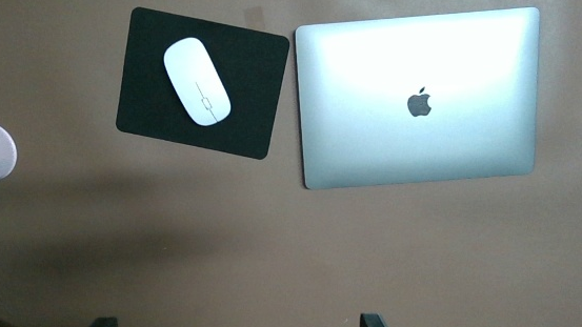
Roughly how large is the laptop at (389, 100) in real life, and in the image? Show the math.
True size ≈ 30.1 cm
Edge pixels: (300, 107), (536, 90)
Apparent size = √((536 - 300)² + (107 - 90)²) = 237 px
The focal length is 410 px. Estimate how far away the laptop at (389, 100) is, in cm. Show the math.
Distance = focal length × true size / apparent size = 410 × 30.1 / 237 = 52.1 cm
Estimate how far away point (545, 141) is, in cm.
52.9
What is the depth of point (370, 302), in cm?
58.0
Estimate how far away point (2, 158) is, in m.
0.536
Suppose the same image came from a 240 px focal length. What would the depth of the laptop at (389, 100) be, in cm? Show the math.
Distance = focal length × true size / apparent size = 240 × 30.1 / 237 = 30.5 cm
